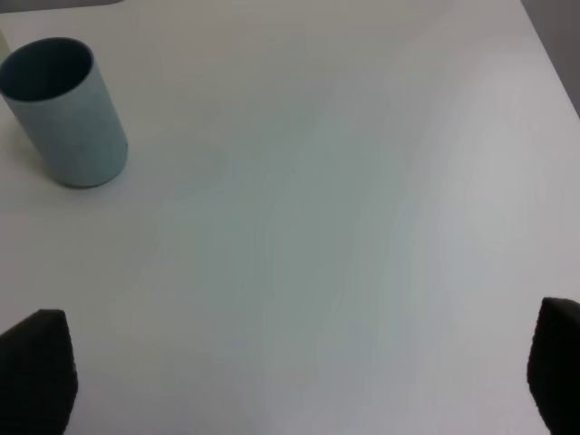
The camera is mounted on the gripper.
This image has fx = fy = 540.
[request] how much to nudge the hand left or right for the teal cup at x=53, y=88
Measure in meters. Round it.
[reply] 0.19 meters left
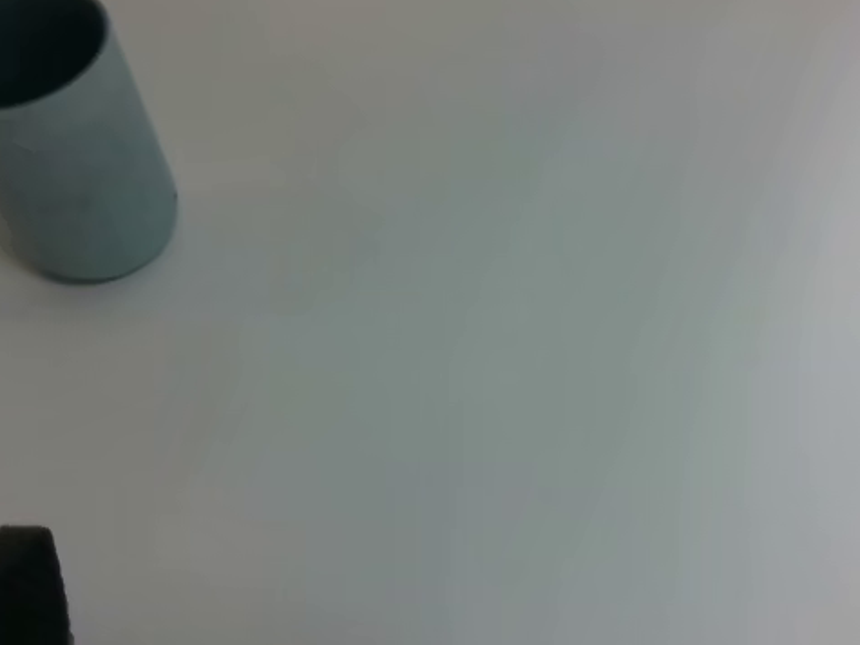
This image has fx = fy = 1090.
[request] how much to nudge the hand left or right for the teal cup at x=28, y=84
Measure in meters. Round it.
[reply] 0.19 meters left
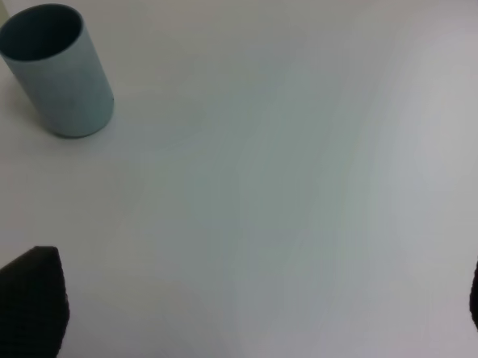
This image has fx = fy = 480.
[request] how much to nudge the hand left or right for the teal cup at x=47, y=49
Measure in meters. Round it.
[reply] 0.19 meters left
